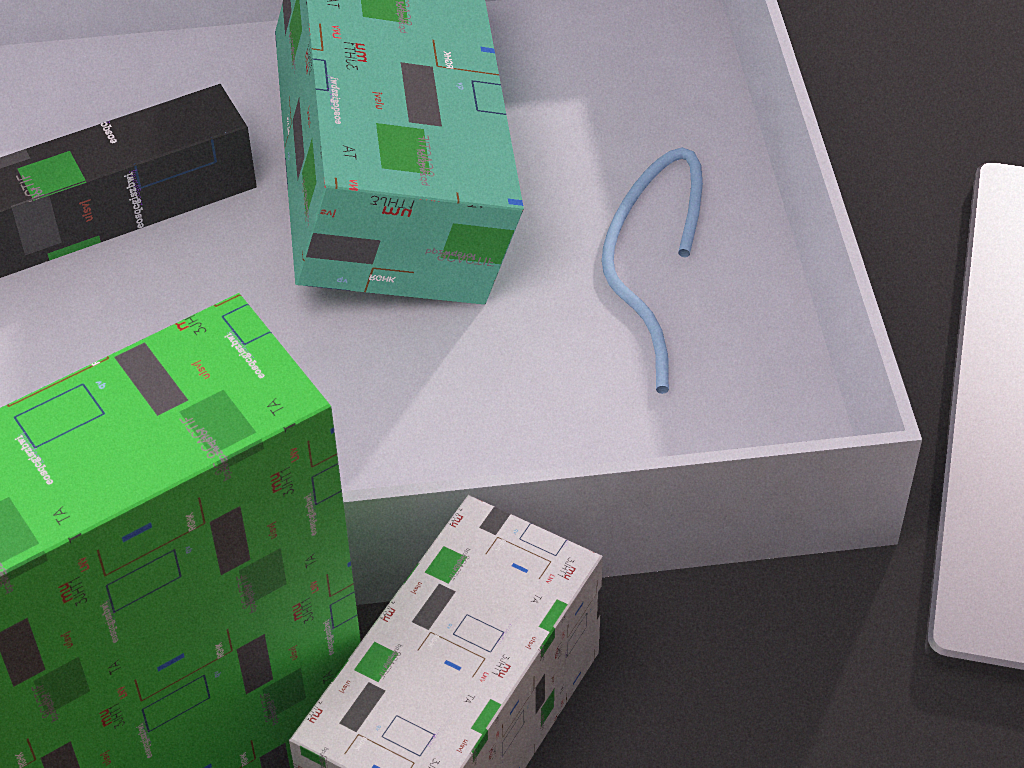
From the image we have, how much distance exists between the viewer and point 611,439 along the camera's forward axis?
36.74 inches

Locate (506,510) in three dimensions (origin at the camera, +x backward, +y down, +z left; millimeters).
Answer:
(-840, 53, 2)

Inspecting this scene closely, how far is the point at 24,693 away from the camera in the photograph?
67.9 cm

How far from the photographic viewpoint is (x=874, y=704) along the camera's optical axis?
0.845 metres

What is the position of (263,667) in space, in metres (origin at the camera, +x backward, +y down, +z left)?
(-0.757, 0.106, 0.093)

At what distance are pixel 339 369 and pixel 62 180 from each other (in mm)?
167

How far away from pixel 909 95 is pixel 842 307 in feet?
0.682

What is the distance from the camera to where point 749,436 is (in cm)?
93.4

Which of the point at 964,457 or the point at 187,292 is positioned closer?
the point at 964,457

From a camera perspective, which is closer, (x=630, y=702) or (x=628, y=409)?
(x=630, y=702)

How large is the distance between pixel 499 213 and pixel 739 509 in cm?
18.6

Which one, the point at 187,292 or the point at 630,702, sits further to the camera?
the point at 187,292

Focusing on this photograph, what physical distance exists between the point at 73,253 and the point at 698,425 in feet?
1.075

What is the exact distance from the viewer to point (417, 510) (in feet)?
2.731

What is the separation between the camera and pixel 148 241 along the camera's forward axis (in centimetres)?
101.8

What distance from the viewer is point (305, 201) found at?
37.57 inches

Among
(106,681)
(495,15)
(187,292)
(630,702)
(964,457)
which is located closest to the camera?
(106,681)

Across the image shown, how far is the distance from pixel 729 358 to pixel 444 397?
138 mm

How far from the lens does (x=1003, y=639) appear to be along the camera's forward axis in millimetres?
851

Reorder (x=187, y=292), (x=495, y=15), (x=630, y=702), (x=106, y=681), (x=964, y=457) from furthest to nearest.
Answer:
(x=495, y=15) → (x=187, y=292) → (x=964, y=457) → (x=630, y=702) → (x=106, y=681)

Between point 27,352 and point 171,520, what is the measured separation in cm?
33.5

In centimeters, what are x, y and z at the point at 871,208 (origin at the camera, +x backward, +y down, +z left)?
(-103.2, -9.0, -18.4)

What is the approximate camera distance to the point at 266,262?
1008 millimetres
